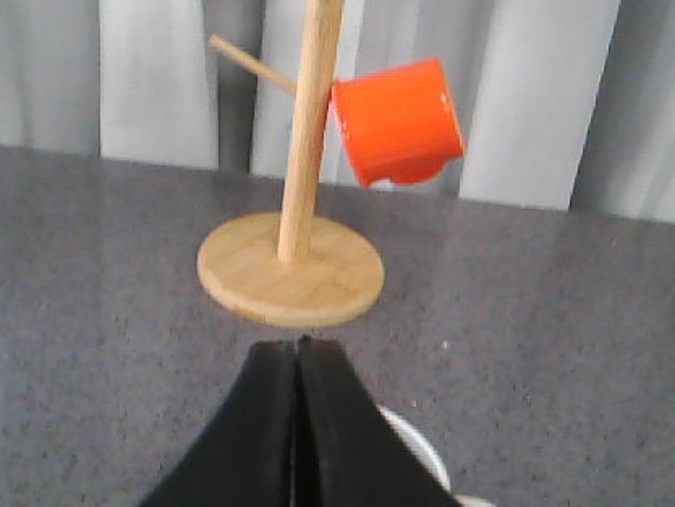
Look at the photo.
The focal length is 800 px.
**In image pixel coordinates, with x growing rightward, does the orange mug have a smaller x value than the wooden mug tree?**
No.

**Which side of the orange mug, left or right in the camera view, faces away from the wooden mug tree?**
Right.

**If you crop this photo from the bottom edge upward, is the wooden mug tree the last of the two to be cut away, compared with the orange mug?**
No.

